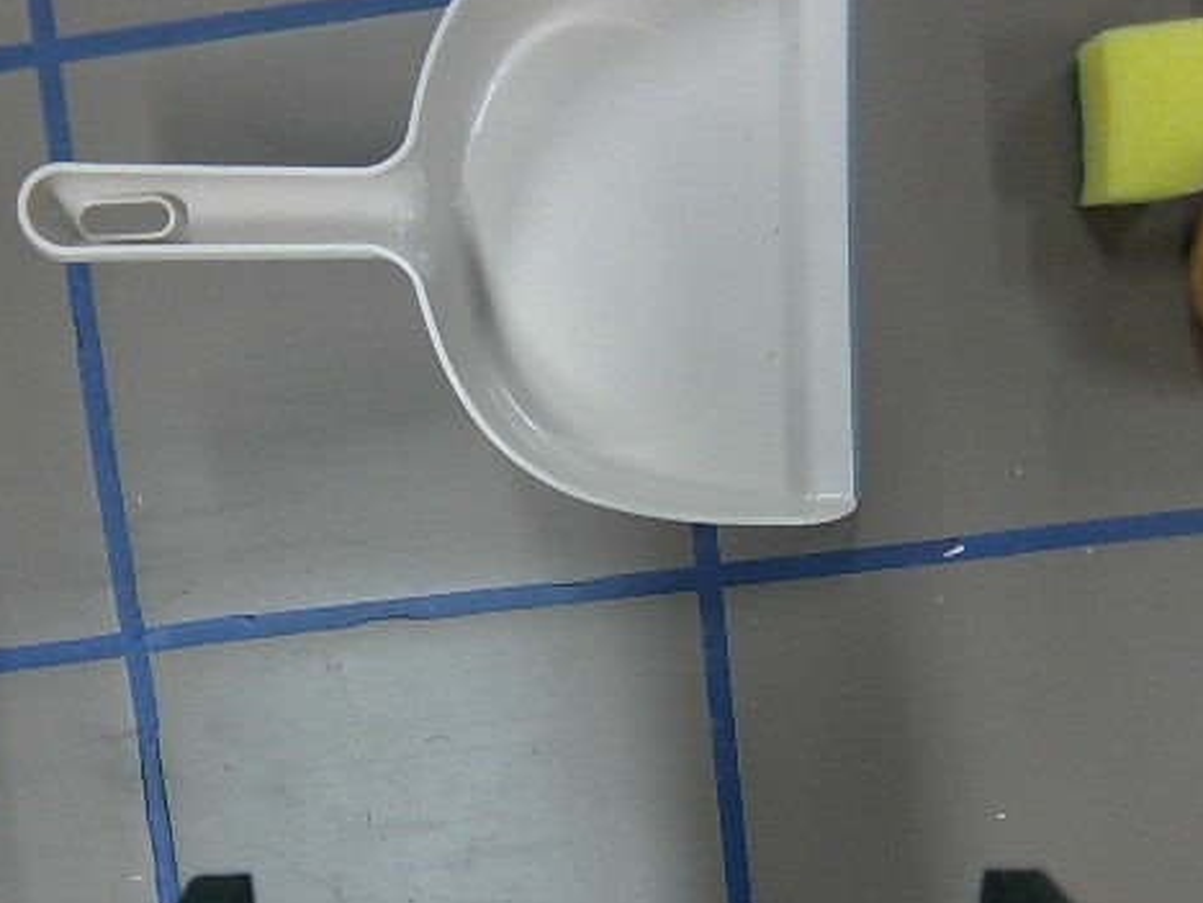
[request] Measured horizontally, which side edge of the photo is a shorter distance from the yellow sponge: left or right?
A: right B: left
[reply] A
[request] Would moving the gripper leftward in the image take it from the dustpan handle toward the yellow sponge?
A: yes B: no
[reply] B
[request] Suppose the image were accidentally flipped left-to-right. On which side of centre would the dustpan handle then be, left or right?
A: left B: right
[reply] B
